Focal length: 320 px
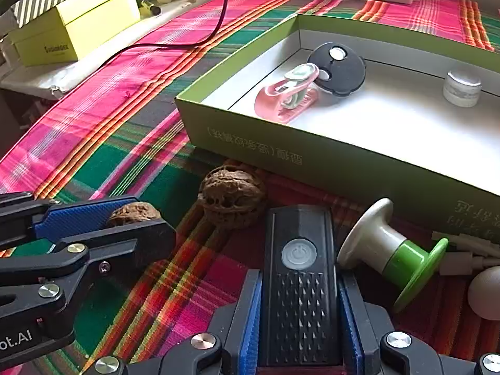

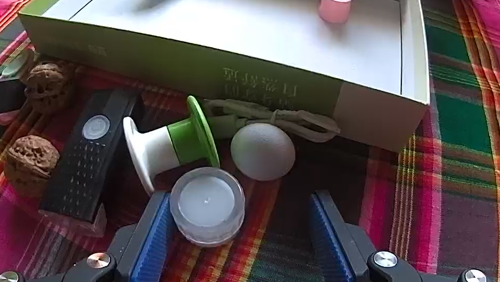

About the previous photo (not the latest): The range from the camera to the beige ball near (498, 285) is 3.9 inches.
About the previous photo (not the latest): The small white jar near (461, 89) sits 7.3 inches from the camera.
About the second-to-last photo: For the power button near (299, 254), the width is 0.5 inches.
